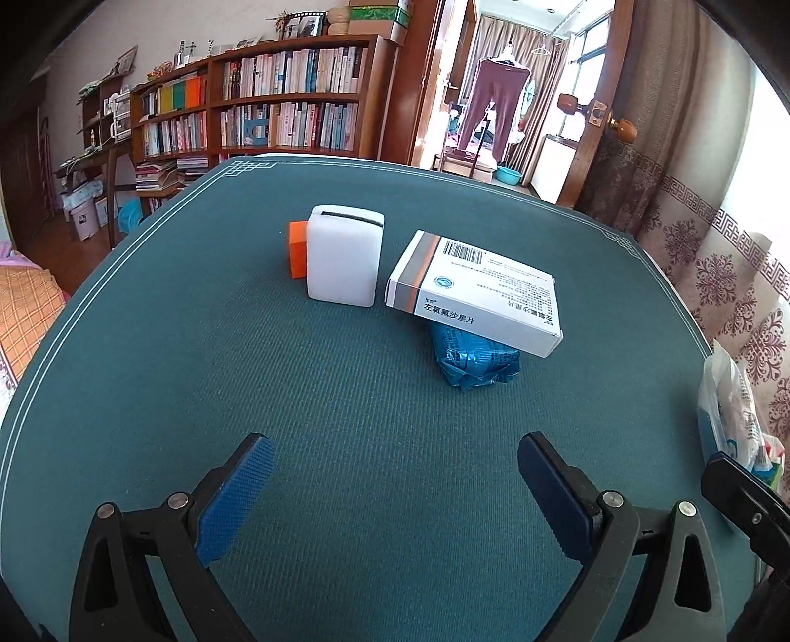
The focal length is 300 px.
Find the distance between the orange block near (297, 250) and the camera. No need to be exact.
approximately 0.20 m

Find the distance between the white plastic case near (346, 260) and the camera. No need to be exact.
approximately 0.17 m

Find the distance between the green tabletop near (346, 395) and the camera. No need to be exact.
approximately 0.16 m

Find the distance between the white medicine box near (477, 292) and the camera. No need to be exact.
approximately 0.16 m

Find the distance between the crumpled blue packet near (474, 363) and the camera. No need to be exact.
approximately 0.16 m

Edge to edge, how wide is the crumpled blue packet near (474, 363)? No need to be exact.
approximately 0.03 m

